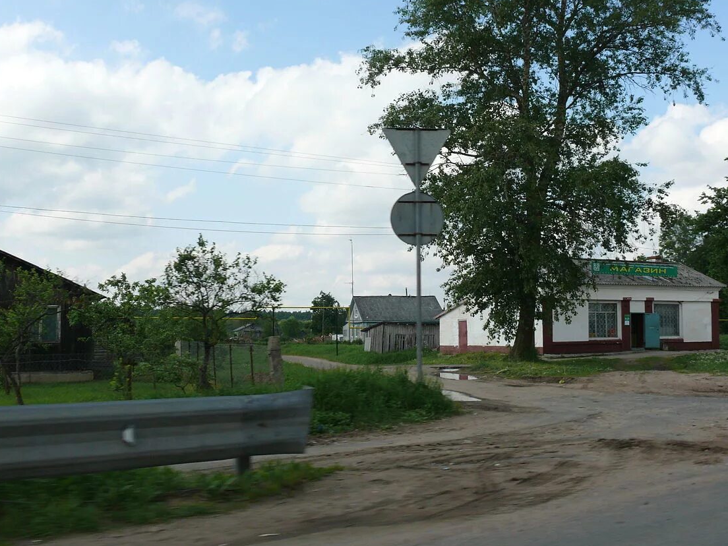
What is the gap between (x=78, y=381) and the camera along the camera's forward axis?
2908cm

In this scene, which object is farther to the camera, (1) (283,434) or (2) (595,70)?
(2) (595,70)

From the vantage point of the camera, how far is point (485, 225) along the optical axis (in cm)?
2446

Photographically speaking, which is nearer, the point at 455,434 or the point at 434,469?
the point at 434,469

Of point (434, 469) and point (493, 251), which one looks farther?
point (493, 251)

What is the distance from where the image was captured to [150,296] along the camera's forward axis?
622 inches

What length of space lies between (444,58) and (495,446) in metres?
20.6

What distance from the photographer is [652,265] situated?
41.1m

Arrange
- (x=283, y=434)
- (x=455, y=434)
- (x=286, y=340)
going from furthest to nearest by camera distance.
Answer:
(x=286, y=340) → (x=455, y=434) → (x=283, y=434)

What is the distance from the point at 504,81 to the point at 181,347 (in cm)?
1500

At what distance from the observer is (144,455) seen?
6.13m

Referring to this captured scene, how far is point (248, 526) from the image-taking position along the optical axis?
555 centimetres

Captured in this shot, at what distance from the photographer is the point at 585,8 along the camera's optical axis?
2663 centimetres

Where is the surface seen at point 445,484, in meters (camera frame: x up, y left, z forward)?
(-1.96, -0.76, 6.87)

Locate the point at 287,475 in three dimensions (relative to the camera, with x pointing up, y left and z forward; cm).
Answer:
(-186, 70, 680)

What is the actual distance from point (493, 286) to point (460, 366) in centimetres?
347

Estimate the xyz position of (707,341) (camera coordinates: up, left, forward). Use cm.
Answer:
(-390, -1959, 4194)

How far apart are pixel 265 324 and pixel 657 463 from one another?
38.8 ft

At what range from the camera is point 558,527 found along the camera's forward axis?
5393 millimetres

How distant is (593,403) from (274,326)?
8.77 m

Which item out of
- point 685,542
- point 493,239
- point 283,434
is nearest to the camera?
point 685,542

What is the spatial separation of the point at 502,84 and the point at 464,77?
4.68 ft

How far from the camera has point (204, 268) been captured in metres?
15.7
